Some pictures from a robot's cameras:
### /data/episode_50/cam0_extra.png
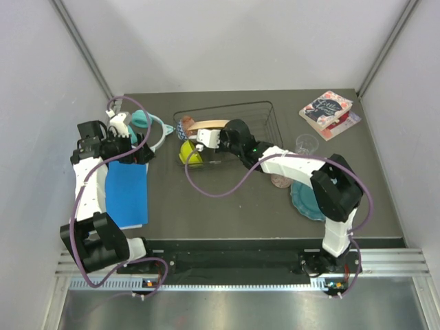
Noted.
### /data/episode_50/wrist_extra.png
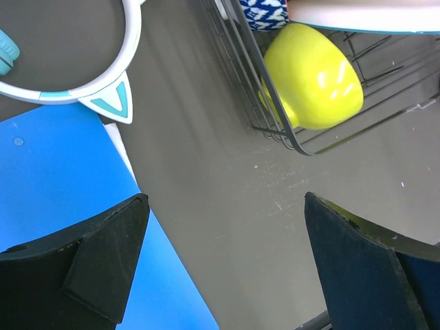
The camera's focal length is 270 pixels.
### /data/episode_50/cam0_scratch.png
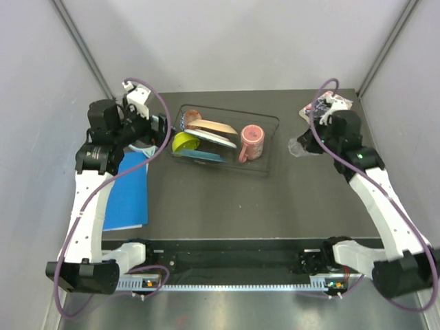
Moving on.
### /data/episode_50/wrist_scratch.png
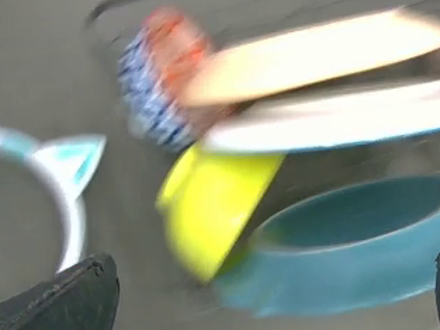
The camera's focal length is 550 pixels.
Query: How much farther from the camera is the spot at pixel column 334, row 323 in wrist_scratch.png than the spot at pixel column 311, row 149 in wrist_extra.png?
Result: 7.6cm
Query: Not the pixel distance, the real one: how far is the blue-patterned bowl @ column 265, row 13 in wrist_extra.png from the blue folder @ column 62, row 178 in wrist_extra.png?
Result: 25.0cm
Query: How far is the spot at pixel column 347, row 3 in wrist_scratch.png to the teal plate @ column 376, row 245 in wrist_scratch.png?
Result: 33.6cm
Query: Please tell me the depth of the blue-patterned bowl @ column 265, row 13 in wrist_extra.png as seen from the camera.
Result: 24.1cm
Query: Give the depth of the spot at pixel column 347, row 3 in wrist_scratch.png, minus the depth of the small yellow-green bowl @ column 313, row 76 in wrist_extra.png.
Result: 32.6cm
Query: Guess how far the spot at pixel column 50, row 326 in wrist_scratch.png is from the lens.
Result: 11.1cm
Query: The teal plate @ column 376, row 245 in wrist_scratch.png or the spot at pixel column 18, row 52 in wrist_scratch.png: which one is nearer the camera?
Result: The teal plate @ column 376, row 245 in wrist_scratch.png
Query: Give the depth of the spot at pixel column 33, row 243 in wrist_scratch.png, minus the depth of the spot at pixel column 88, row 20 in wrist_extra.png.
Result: 20.5cm
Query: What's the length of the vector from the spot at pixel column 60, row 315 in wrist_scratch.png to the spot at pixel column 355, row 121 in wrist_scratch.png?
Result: 22.0cm
